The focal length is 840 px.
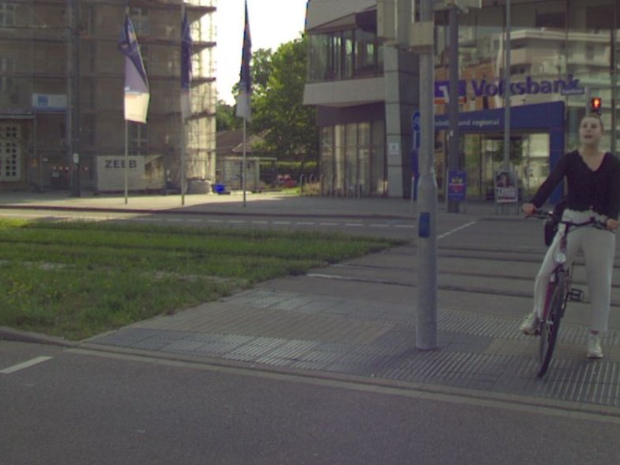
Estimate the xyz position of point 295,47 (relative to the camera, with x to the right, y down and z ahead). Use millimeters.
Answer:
(-1354, -16562, 75917)

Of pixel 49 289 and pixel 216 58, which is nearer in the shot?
pixel 49 289

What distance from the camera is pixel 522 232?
19.9 m

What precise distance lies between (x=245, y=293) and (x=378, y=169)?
33.0m

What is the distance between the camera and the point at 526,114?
108 feet

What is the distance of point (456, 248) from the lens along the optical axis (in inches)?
639

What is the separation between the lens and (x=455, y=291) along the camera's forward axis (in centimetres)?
987

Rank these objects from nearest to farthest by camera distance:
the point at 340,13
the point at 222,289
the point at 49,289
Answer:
the point at 49,289 → the point at 222,289 → the point at 340,13

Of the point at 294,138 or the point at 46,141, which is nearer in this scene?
the point at 46,141

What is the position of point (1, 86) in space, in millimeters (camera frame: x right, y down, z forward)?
(-17382, -8023, 46566)

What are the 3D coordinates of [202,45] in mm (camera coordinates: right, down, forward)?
(-6502, -10978, 49851)

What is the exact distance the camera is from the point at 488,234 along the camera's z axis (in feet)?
64.5

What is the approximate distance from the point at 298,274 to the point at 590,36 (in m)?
28.1

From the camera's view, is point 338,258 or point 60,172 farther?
point 60,172

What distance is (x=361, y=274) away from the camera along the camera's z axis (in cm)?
1150

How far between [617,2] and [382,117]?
39.2ft

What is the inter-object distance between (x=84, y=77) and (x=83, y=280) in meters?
36.8

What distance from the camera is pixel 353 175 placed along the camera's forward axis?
146 feet

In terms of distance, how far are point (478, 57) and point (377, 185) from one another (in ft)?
29.1

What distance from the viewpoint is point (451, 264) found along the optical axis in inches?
509

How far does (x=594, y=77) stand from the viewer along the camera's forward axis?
33691mm

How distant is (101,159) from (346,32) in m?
16.2

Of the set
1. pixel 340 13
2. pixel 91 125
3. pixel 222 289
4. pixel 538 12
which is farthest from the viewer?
pixel 91 125
